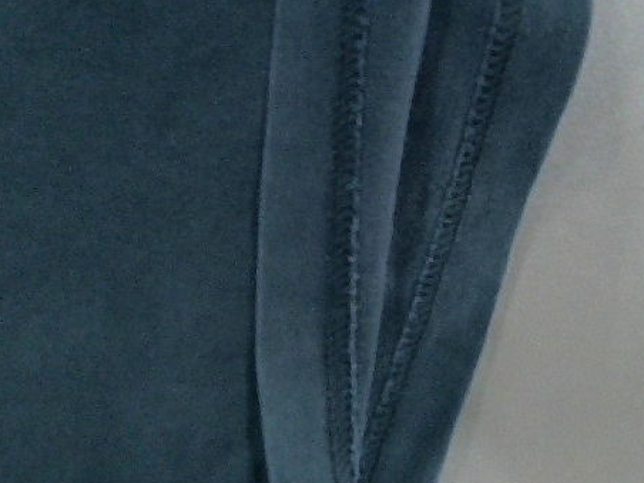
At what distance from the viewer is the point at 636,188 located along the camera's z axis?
15.8 cm

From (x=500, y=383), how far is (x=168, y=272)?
85mm

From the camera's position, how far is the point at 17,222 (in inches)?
5.63

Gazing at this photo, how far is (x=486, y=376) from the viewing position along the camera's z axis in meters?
0.163

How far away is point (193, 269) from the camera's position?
148mm

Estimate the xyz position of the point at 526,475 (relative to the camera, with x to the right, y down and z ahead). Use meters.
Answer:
(0.053, 0.060, 0.168)

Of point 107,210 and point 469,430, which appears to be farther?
point 469,430

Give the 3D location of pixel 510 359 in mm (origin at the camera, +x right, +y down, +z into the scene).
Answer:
(47, 30, 163)

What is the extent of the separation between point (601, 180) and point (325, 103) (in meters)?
0.072

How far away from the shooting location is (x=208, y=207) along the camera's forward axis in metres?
0.146

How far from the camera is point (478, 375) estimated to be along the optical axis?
16.3 centimetres

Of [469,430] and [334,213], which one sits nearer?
[334,213]

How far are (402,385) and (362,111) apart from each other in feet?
0.215

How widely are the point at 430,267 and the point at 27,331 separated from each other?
90 millimetres

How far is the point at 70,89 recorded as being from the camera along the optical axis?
0.140 meters

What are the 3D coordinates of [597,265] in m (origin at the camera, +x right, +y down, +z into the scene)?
(0.069, 0.006, 0.161)

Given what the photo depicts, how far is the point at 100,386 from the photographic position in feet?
0.490

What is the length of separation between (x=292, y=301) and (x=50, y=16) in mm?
78

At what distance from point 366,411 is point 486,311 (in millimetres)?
37

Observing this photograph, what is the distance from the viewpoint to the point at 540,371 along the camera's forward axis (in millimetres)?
164
